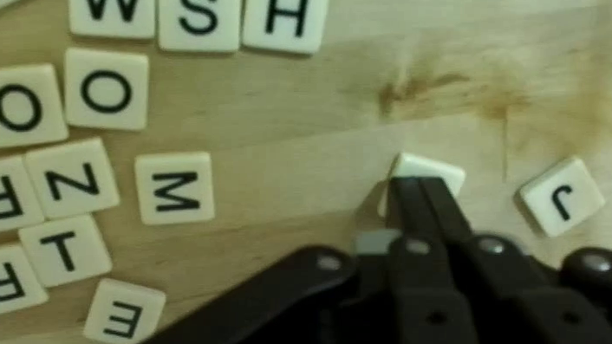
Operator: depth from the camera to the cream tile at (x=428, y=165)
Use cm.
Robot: 17.2 centimeters
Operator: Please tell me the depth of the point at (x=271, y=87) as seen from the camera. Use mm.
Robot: 158 millimeters
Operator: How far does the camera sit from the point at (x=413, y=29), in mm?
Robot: 156 millimeters
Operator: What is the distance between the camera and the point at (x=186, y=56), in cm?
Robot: 15.2 centimeters
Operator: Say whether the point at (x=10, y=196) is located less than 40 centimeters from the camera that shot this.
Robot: Yes
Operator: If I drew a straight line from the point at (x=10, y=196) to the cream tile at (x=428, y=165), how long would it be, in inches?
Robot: 4.2 inches
